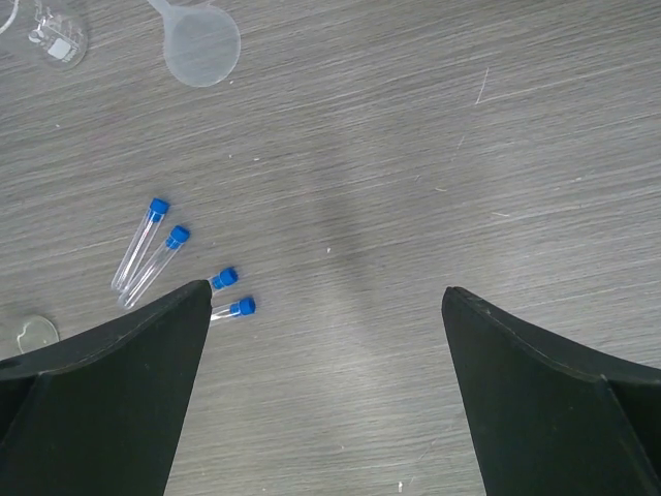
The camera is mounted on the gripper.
How distant is the point at (127, 407) from the tubes at (246, 307)?
Answer: 223 mm
Is the tubes at (246, 307) farther from the camera than the point at (127, 407), or is it the other way around?
Answer: The tubes at (246, 307)
When you look at this photo, can you tell me which of the two, the point at (28, 327) or the point at (637, 100), is positioned farther away from the camera that took it?
Answer: The point at (28, 327)
